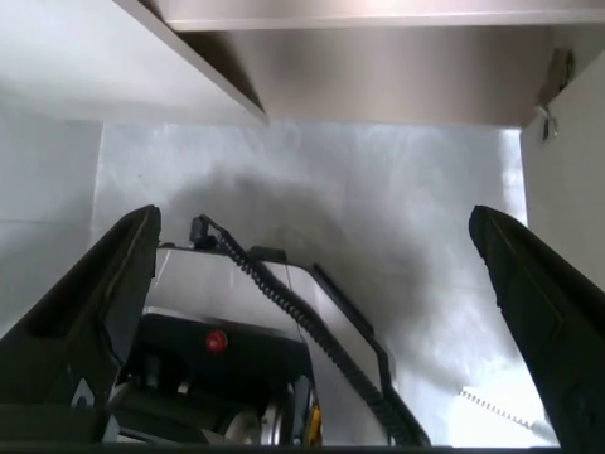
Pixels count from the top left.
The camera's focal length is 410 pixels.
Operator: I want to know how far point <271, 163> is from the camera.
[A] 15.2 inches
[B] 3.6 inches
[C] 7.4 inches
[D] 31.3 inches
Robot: [D] 31.3 inches
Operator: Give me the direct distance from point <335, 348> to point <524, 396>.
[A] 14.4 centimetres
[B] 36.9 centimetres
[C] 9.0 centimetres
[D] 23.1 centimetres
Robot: [B] 36.9 centimetres
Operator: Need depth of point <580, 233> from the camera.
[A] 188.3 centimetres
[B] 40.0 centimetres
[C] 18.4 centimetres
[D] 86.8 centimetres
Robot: [B] 40.0 centimetres
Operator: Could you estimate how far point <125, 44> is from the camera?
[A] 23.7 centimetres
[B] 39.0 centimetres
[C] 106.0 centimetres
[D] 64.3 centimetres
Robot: [B] 39.0 centimetres
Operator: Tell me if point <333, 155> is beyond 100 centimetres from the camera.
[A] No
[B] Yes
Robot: [A] No
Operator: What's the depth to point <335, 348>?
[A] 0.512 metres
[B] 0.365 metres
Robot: [A] 0.512 metres
